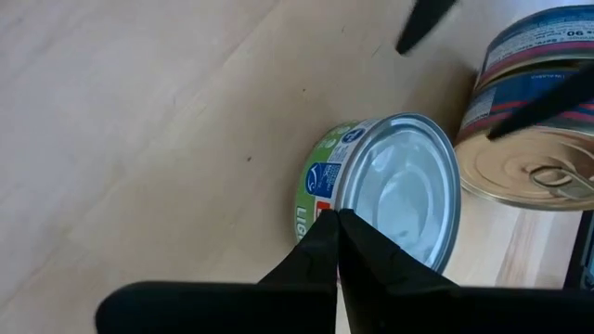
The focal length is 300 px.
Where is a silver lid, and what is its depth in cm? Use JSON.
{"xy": [401, 190], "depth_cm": 12.6}
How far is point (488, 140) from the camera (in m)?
0.172
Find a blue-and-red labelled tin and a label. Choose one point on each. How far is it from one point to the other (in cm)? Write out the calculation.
Blue-and-red labelled tin: at (548, 37), depth ≈ 17.1 cm
Label: at (327, 162), depth ≈ 12.7 cm
Gap across the image ≈ 15.0 cm
Depth gap = 17.1 − 12.7 = 4.4 cm
Total distance = √(gap across the image² + depth gap²) = √(15.0² + 4.4²) = 15.6 cm
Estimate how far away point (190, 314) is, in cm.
3.5
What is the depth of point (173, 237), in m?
0.119
